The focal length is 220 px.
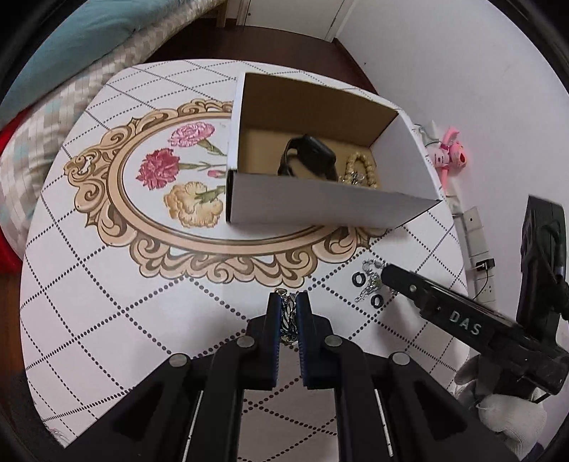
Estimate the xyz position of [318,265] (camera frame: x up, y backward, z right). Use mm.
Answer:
(-29, -182, 28)

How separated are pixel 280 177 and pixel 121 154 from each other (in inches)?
7.11

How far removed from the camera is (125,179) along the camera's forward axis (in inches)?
6.41

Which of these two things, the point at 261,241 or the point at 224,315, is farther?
the point at 261,241

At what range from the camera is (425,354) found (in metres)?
0.18

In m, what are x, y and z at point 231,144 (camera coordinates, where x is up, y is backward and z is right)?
(0.051, -0.118, -0.031)

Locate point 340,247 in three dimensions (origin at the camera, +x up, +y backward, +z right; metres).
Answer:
(-0.015, -0.194, 0.051)

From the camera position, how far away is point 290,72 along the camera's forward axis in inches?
11.47

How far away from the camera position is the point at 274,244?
179 millimetres

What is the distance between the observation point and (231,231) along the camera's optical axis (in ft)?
0.57

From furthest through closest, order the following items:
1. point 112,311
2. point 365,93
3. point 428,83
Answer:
point 428,83, point 365,93, point 112,311

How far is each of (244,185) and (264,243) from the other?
64 millimetres

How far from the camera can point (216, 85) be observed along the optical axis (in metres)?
0.24

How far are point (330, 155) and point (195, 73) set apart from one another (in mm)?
246

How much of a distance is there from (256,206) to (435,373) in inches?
10.62

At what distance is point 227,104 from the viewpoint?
0.23 metres

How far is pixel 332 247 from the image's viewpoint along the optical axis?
191 mm

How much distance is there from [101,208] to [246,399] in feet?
0.67

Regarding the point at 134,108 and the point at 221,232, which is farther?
the point at 134,108

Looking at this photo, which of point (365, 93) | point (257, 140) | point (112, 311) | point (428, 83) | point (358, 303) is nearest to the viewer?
point (112, 311)

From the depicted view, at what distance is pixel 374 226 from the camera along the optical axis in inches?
8.18

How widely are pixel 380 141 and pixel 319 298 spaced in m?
0.20

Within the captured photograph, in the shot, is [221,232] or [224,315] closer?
[224,315]
